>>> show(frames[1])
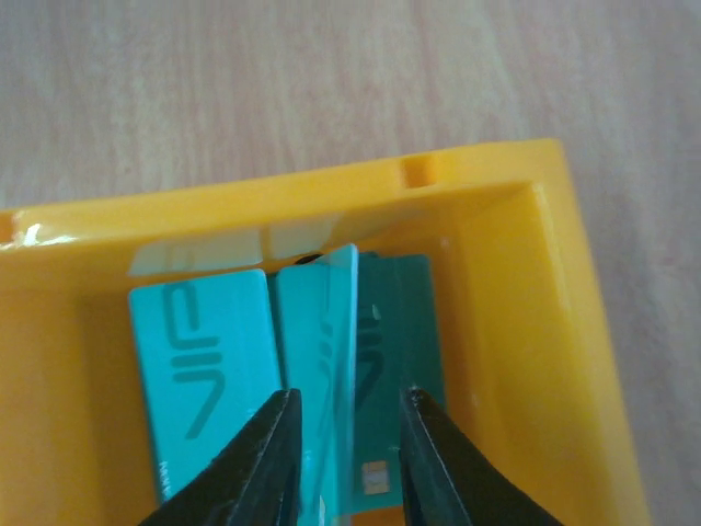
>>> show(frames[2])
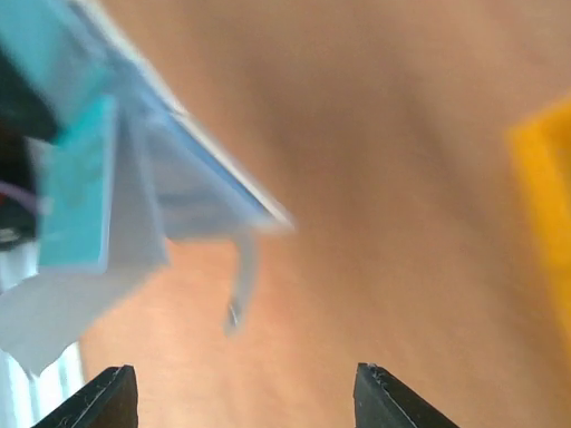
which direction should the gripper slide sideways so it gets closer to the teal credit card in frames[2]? left
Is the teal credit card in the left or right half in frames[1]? left
